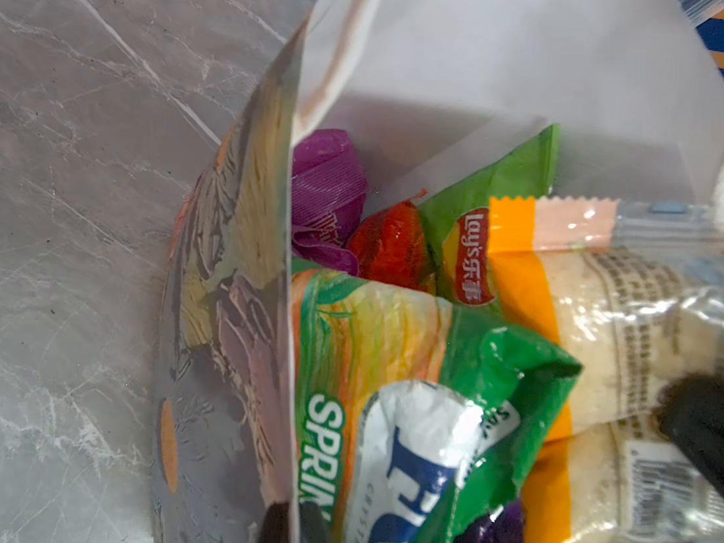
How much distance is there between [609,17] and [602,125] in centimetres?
3.4

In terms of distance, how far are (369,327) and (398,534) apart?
0.05m

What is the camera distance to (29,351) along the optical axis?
0.27m

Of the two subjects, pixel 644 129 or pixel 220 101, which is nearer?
pixel 644 129

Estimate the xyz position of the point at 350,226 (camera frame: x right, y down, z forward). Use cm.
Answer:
(-0.9, -2.4, 25.7)

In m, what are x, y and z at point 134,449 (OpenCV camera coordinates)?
(-0.157, 0.114, 0.282)

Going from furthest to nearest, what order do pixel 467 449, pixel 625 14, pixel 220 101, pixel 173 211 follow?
pixel 220 101 → pixel 173 211 → pixel 625 14 → pixel 467 449

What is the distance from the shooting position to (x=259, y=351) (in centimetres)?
9.9

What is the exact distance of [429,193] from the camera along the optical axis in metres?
0.24

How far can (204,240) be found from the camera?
13.5 cm

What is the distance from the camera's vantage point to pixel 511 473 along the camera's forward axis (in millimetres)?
113

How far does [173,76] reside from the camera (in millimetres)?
356

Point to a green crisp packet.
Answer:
[498,190]

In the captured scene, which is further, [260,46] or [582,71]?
[260,46]

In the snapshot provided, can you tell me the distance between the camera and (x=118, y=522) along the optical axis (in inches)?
10.56

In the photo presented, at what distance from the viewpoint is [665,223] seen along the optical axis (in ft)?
0.39

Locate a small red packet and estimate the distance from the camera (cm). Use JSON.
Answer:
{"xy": [389, 244], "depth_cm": 21.8}

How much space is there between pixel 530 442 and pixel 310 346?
2.30 inches

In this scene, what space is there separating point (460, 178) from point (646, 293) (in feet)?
0.40
